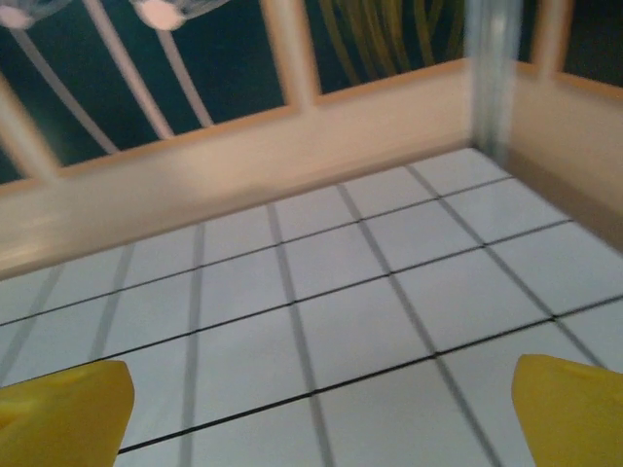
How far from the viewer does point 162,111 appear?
47.8 centimetres

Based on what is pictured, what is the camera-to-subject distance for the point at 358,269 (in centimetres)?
39.4

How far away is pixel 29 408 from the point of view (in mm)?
69

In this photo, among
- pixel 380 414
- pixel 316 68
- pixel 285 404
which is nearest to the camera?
pixel 380 414

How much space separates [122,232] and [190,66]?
0.832ft

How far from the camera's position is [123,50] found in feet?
1.423

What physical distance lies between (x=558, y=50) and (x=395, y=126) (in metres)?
0.204

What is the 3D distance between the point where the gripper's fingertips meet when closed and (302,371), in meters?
0.231

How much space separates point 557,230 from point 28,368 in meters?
0.542

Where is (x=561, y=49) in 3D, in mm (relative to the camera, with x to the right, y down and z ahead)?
(272, -205, 415)

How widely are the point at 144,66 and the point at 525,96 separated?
470mm

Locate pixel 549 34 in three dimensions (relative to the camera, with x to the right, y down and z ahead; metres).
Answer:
(0.266, -0.226, 0.424)

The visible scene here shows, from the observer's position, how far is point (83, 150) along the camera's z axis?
0.484 metres

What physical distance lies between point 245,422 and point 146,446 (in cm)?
7.8

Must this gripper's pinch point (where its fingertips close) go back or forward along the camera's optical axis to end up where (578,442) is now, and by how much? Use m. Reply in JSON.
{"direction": "back", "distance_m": 0.023}

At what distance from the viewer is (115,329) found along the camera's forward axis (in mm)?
395

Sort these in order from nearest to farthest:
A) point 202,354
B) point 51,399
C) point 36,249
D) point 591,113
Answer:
point 51,399
point 202,354
point 591,113
point 36,249

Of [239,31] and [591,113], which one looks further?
[239,31]

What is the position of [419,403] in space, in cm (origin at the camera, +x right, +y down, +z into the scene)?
(7.7, 11.8, 27.1)

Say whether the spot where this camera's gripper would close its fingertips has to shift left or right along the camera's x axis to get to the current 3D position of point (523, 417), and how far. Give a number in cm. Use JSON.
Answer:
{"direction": "right", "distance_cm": 4.7}

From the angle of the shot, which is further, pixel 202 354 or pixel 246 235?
pixel 246 235

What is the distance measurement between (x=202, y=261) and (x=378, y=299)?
0.715 ft

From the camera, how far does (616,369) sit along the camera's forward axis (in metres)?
0.262

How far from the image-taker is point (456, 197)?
45.7 cm

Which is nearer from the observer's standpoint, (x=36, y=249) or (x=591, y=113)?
(x=591, y=113)

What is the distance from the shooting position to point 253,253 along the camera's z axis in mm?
449

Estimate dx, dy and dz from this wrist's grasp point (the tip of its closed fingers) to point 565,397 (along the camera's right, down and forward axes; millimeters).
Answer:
(47, -3, -19)
